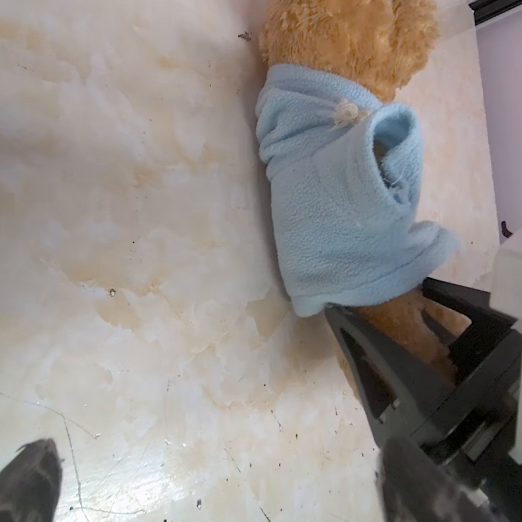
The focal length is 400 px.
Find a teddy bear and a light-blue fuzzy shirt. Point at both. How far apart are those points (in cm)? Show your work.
Teddy bear: pixel (349, 32), depth: about 25.6 cm
Light-blue fuzzy shirt: pixel (357, 252), depth: about 23.0 cm
Difference in the image plane: about 13.1 cm
Depth difference = 25.6 - 23.0 = 2.6 cm
Total distance = sqrt(difference in the image plane^2 + depth difference^2) = sqrt(13.1^2 + 2.6^2) = 13.4 cm
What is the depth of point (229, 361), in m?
0.25
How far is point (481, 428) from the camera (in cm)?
17.7
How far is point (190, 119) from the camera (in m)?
0.26
